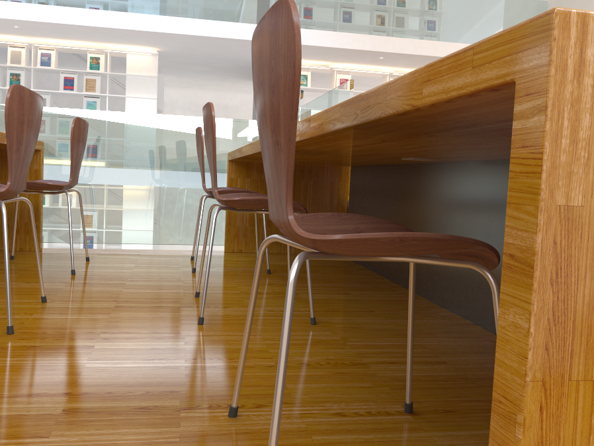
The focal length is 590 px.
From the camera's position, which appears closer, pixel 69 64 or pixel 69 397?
pixel 69 397

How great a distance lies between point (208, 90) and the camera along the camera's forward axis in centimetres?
1299

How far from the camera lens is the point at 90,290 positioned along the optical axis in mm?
2240

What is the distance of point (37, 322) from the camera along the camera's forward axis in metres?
1.74

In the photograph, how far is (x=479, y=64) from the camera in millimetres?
567

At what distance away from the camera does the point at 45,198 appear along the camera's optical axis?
10.9 feet

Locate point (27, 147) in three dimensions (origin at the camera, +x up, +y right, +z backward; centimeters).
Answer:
(23, -82, -177)

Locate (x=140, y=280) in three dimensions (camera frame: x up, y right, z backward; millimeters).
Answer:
(-248, -670, -2496)

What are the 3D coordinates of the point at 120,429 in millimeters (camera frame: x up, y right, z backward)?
(-373, -318, -1050)

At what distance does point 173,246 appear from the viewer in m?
13.3

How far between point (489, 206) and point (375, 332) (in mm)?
568

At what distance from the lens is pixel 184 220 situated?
354 cm

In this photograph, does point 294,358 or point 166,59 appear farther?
point 166,59

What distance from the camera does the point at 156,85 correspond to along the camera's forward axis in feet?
29.5

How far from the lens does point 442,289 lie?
2270 millimetres

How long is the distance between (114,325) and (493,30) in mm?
8520

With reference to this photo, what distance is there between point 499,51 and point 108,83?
30.1 feet

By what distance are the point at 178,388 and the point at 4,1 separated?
7736mm

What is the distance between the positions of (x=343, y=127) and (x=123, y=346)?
900 mm

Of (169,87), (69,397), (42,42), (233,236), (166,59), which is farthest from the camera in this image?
(169,87)

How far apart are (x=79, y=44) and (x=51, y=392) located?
863 cm

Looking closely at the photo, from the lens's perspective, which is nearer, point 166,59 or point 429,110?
point 429,110

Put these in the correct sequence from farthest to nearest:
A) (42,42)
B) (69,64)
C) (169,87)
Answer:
(169,87)
(69,64)
(42,42)
